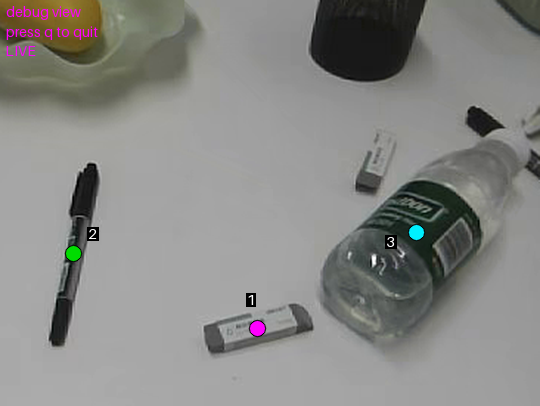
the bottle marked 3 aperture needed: 0.052 m
